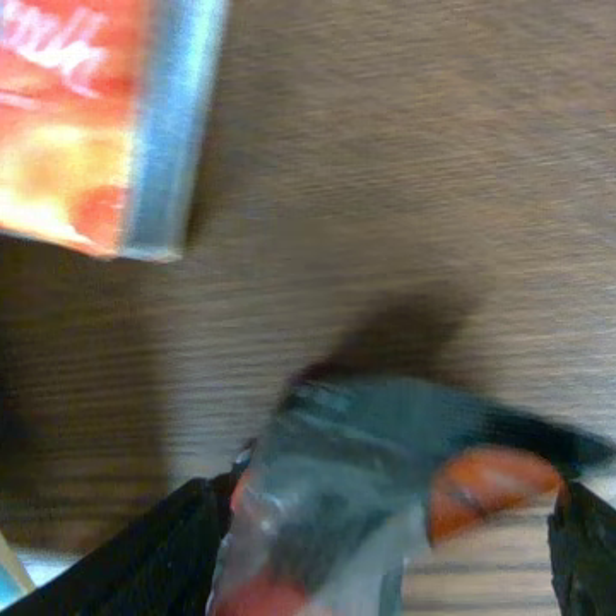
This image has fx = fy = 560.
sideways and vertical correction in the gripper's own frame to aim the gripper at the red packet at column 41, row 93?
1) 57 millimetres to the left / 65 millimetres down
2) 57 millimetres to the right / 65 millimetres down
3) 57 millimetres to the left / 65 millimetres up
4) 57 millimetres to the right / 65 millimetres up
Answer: 3) 57 millimetres to the left / 65 millimetres up
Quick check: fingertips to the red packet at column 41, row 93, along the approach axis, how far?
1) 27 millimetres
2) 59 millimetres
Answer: 1) 27 millimetres
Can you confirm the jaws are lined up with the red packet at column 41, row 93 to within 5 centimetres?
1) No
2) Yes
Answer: 1) No
